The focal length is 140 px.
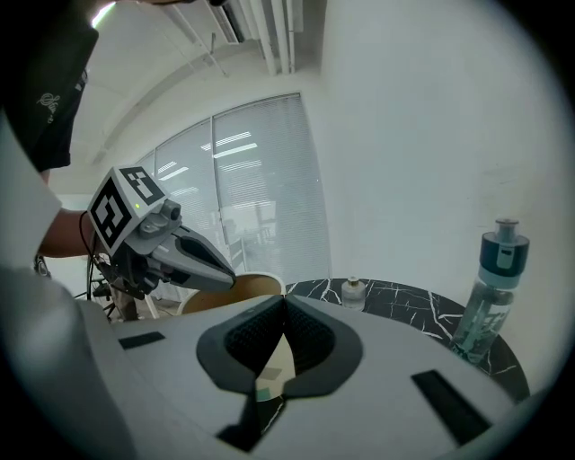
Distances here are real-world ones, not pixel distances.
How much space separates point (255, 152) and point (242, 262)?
1169 mm

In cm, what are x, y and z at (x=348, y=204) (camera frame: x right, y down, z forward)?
(55.8, -22.3, 116.3)

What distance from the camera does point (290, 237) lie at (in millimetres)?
1355

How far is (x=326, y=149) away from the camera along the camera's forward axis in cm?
112.8

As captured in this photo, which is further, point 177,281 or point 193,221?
point 193,221

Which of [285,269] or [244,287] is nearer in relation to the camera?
[244,287]

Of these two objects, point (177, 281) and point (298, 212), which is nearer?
point (177, 281)

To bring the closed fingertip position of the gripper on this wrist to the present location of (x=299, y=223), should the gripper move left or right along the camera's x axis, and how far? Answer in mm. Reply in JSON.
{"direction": "right", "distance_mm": 133}

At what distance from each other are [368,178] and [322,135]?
1.958 ft

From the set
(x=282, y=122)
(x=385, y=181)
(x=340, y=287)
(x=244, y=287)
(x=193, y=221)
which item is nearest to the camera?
(x=244, y=287)

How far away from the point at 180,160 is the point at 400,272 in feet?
9.534

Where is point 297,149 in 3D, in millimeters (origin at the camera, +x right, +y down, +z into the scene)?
(110, -791, 1238)

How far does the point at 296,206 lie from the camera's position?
4.301 ft

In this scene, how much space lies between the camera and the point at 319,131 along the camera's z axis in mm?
1118

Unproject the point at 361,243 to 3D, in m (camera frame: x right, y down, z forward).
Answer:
(0.710, 0.134, 1.190)

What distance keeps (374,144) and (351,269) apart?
124.9 centimetres

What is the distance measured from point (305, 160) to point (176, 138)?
5.791ft

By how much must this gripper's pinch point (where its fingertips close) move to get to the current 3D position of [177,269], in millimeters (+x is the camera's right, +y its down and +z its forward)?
(-108, -10, 11)

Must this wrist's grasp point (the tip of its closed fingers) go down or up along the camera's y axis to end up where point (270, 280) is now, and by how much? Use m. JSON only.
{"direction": "down", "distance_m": 0.050}

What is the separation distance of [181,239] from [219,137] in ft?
5.507

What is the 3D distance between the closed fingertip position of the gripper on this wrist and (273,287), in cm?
16.0

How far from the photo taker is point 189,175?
1.377 metres

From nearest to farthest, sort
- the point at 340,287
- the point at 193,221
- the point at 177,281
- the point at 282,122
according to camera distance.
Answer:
1. the point at 177,281
2. the point at 340,287
3. the point at 282,122
4. the point at 193,221

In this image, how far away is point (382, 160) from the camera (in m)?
1.046

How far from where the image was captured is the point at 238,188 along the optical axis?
1.347 metres

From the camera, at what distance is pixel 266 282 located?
0.890 feet

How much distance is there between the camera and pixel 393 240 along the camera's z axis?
3.713ft
